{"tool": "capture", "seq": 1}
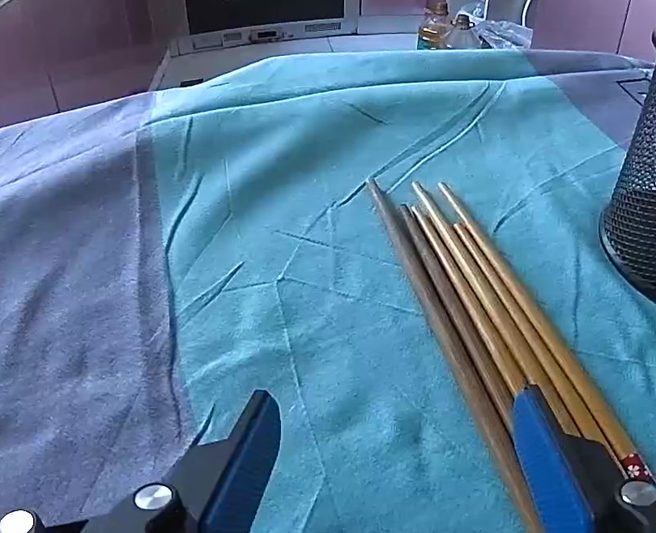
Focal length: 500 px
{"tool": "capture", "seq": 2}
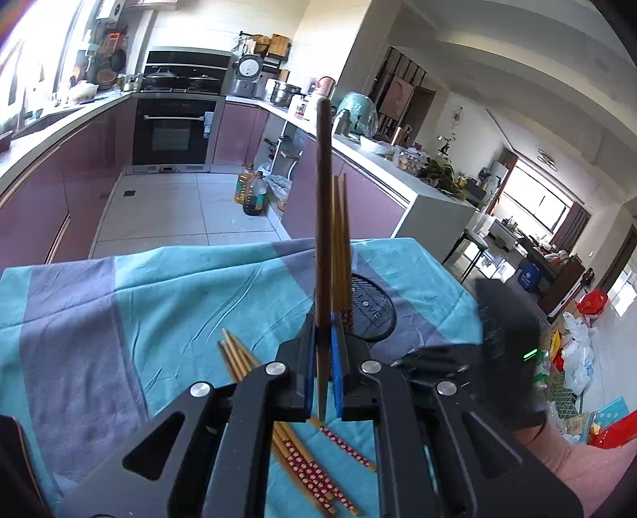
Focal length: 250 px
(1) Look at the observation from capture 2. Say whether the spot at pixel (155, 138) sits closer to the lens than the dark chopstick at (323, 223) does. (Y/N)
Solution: N.
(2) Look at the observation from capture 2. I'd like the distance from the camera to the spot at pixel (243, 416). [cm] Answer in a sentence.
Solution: From where the picture was taken, the spot at pixel (243, 416) is about 5.4 centimetres away.
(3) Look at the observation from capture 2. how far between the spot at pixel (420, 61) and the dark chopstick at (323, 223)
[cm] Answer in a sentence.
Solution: The distance of the spot at pixel (420, 61) from the dark chopstick at (323, 223) is about 410.6 centimetres.
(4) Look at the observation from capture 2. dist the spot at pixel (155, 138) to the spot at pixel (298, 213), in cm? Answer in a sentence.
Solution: Between the spot at pixel (155, 138) and the spot at pixel (298, 213), the distance is 152.5 centimetres.
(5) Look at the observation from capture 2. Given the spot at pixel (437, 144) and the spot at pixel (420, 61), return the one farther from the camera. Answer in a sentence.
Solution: Of the spot at pixel (437, 144) and the spot at pixel (420, 61), the more distant from the viewpoint is the spot at pixel (437, 144).
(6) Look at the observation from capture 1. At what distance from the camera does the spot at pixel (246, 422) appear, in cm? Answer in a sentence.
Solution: Seen from the camera, the spot at pixel (246, 422) lies at a depth of 10.2 centimetres.
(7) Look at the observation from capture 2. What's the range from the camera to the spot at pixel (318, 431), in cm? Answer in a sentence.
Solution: The depth of the spot at pixel (318, 431) is 20.2 centimetres.
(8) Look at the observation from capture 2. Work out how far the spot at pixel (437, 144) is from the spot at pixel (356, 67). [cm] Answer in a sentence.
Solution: The straight-line distance between the spot at pixel (437, 144) and the spot at pixel (356, 67) is 330.6 centimetres.
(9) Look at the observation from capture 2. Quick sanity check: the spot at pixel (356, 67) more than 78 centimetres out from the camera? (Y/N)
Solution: Y.
